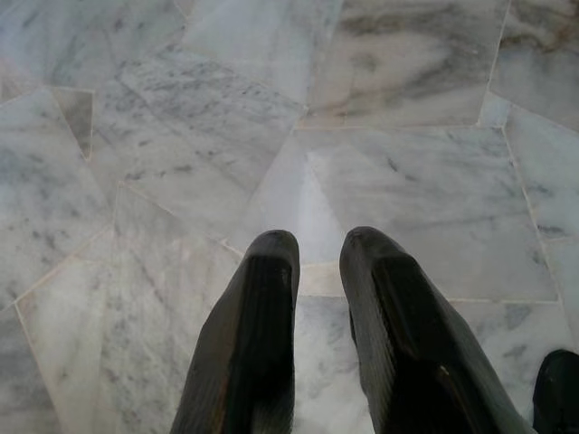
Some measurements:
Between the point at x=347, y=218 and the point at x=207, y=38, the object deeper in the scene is the point at x=207, y=38.
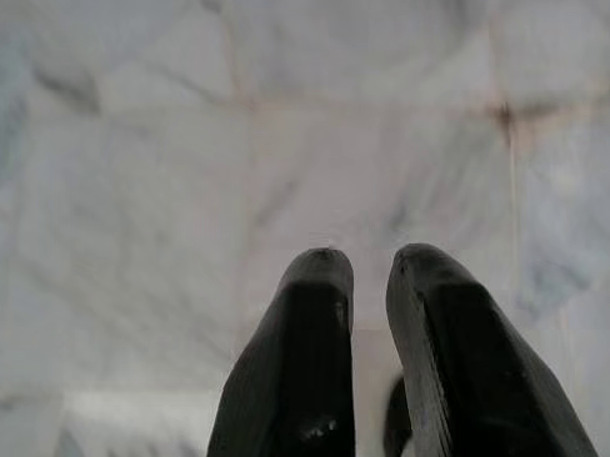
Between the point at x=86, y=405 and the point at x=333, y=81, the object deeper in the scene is the point at x=333, y=81.
